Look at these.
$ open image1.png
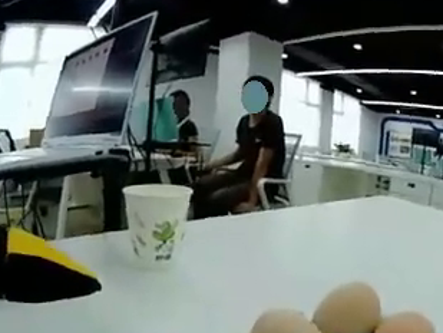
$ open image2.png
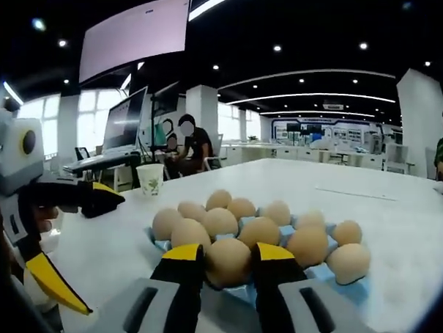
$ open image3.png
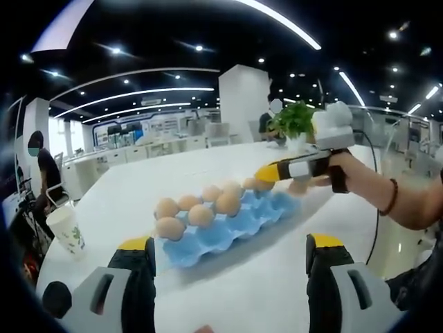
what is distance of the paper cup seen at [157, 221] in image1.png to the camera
~0.286 meters

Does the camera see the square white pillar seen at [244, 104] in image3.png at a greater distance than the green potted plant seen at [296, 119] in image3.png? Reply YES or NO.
YES

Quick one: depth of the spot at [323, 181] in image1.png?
~3.051 meters

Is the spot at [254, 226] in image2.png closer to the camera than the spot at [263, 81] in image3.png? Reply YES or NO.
YES

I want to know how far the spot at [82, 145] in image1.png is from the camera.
~0.495 meters

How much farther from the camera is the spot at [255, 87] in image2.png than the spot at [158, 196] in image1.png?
4.328 meters

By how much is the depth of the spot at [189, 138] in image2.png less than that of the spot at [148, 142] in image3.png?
0.398 meters

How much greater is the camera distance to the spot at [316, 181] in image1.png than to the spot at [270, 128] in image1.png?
~1.192 meters

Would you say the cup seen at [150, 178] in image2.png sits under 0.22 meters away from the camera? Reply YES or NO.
NO

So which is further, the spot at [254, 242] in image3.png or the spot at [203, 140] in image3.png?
the spot at [203, 140] in image3.png

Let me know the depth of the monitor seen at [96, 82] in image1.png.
~0.534 meters

